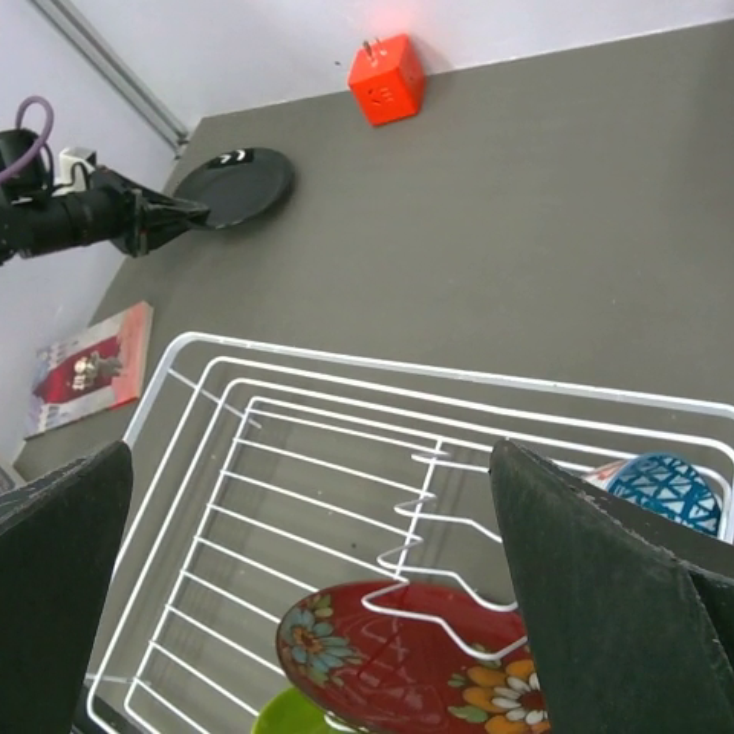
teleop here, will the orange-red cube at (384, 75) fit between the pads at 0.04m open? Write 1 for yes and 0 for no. 0
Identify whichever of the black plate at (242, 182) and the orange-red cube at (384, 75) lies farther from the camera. The black plate sits farther back.
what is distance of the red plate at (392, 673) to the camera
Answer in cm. Roughly 31.1cm.
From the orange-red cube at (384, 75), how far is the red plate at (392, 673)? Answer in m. ~0.551m
